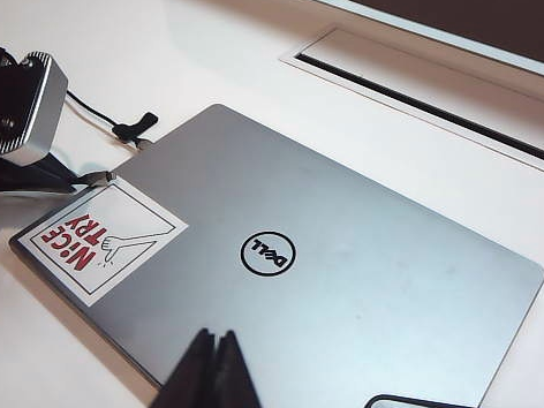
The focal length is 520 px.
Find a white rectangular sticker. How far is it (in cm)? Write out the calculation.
Pixel: (103, 239)
Endpoints: (51, 272), (146, 195)
Size in the image = √((146 - 51)² + (272 - 195)²) = 122 px
True size ≈ 9.1 cm
Distance = focal length · true size / size in the image = 520 · 9.1 / 122 = 38.8 cm
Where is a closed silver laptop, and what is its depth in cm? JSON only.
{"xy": [285, 266], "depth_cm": 37.4}
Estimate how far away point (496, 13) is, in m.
0.577
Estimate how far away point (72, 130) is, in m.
0.528
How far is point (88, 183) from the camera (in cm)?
43.6
